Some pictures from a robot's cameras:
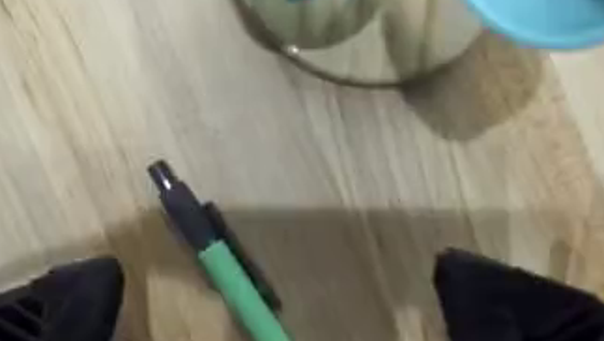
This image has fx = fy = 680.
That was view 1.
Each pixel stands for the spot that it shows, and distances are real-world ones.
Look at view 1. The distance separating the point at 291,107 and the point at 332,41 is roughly 26 mm.
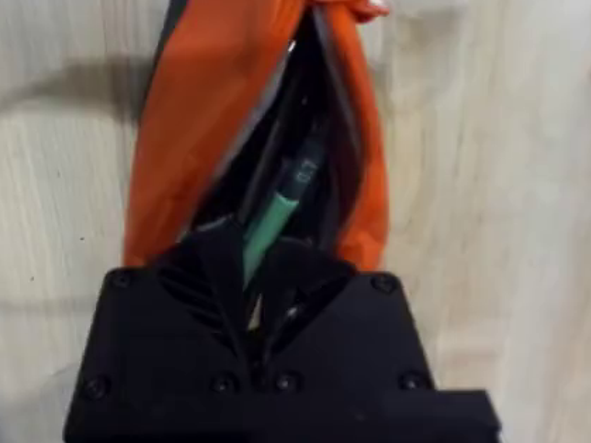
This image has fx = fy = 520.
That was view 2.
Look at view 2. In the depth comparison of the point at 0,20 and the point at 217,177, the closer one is the point at 217,177.
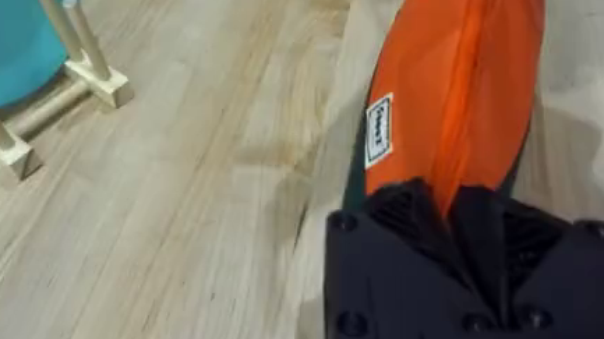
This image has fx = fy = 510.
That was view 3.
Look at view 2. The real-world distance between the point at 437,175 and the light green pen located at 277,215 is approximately 133 mm.
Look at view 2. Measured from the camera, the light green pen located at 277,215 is 196 mm away.
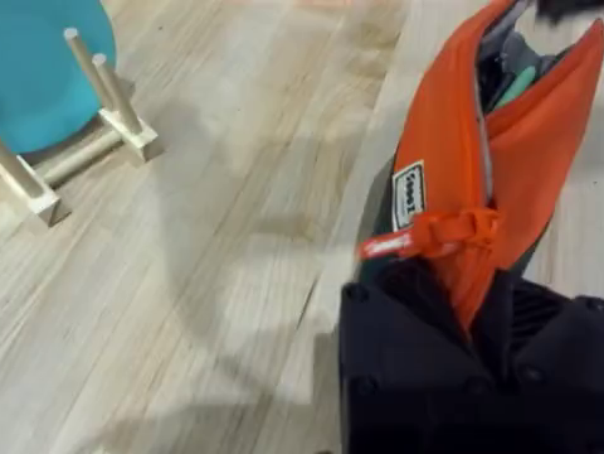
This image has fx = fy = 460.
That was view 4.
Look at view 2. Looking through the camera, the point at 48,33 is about 225 mm away.
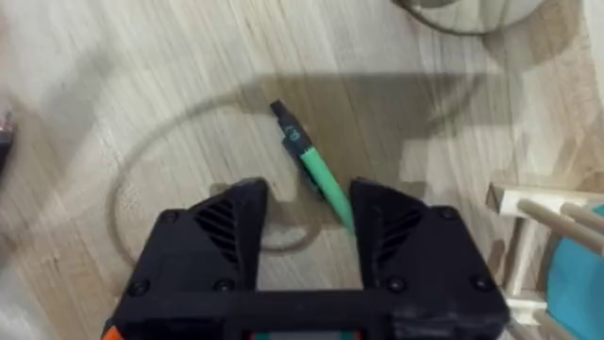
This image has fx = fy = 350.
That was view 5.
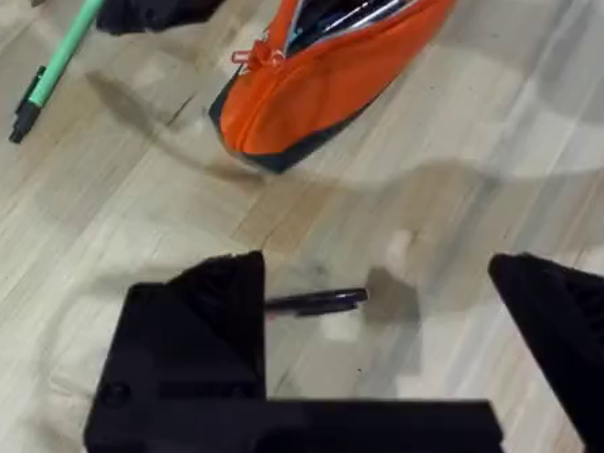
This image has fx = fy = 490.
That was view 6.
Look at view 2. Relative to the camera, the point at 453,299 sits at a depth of 325 mm.
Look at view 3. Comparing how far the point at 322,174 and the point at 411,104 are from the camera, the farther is the point at 322,174.
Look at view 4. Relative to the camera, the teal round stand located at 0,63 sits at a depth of 251 mm.
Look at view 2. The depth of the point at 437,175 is 294 mm.
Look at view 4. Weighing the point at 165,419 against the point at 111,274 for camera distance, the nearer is the point at 165,419.
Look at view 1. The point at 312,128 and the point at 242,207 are 37 mm apart.
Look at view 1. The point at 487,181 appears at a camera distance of 248 mm.
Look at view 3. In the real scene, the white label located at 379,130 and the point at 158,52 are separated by 185 mm, point to point.
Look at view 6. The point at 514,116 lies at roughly 440 mm from the camera.
